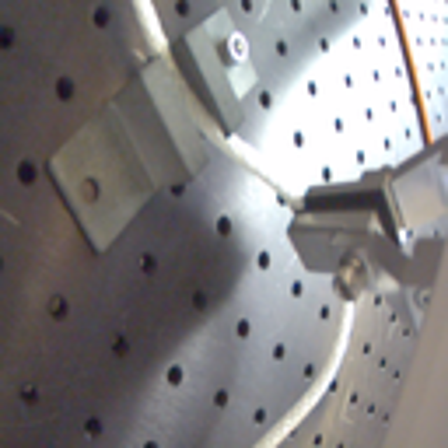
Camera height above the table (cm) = 12.3
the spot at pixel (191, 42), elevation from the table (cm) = 2.8
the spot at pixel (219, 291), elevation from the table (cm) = 0.0
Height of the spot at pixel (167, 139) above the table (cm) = 2.5
